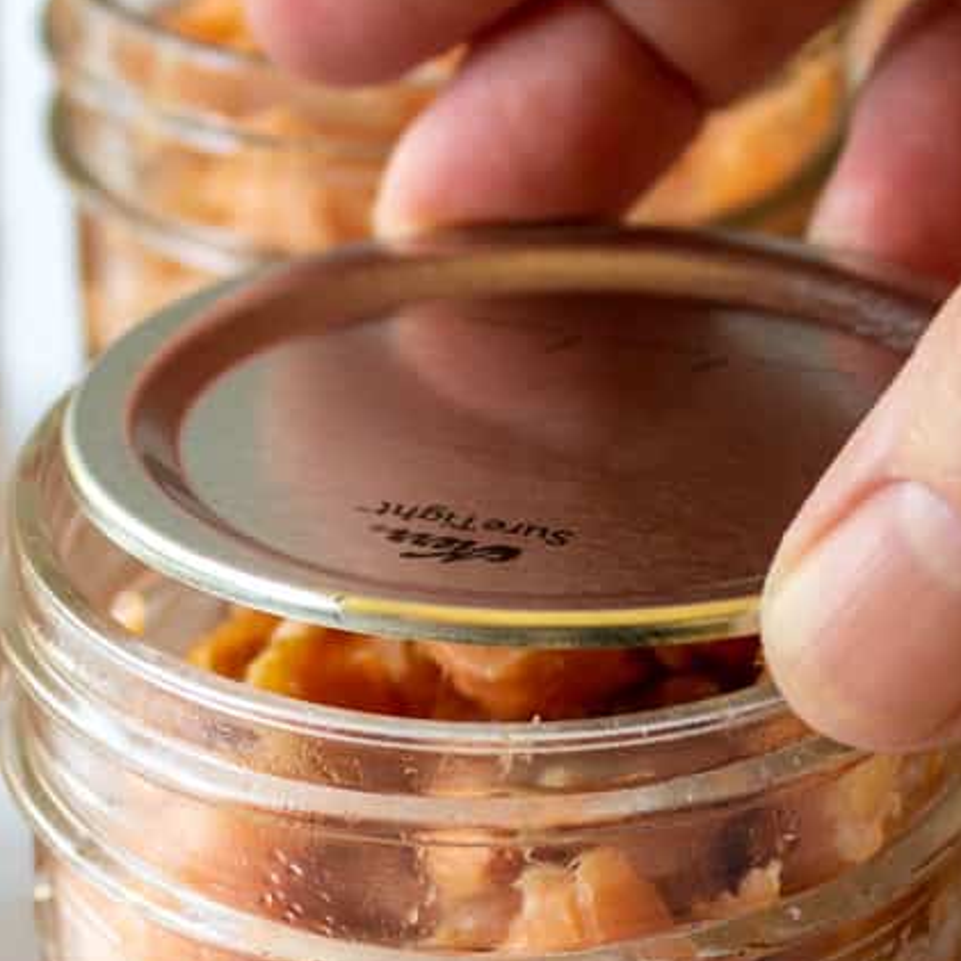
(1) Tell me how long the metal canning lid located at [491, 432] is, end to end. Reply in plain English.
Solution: Somewhere around 2.6 inches.
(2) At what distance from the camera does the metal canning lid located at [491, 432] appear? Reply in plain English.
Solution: 15.1 inches from the camera.
